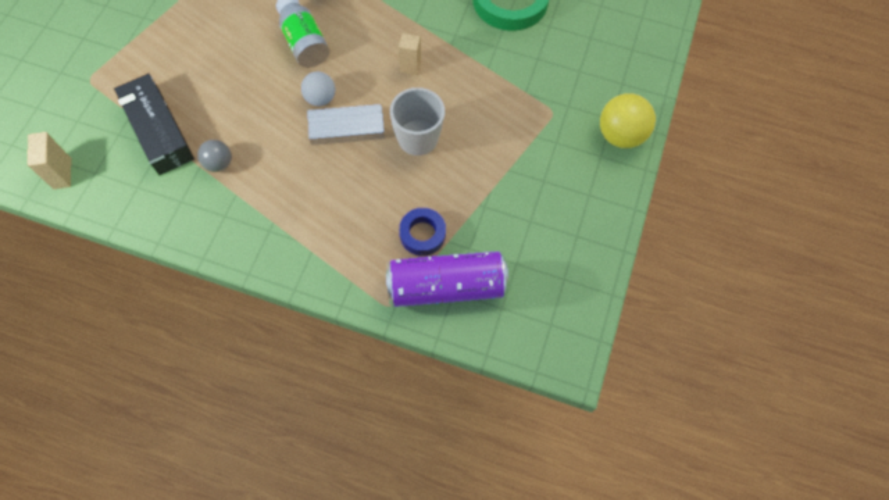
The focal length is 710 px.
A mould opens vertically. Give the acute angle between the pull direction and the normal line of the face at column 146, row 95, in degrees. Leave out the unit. 0
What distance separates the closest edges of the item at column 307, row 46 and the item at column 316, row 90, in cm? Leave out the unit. 2.9
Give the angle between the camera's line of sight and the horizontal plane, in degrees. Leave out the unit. 68
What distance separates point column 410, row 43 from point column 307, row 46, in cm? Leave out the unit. 13.2
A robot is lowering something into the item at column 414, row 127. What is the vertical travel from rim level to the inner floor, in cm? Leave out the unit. 5.7
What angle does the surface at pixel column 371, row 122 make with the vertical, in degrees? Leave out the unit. 90
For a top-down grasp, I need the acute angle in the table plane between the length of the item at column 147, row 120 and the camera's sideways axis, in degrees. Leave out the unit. 60
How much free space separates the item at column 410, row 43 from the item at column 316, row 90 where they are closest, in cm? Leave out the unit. 9.0
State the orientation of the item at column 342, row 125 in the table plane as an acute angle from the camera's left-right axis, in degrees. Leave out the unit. 6
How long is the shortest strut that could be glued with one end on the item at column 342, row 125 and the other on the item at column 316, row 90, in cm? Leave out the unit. 0.7
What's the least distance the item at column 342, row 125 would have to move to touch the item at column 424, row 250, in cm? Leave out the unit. 11.4
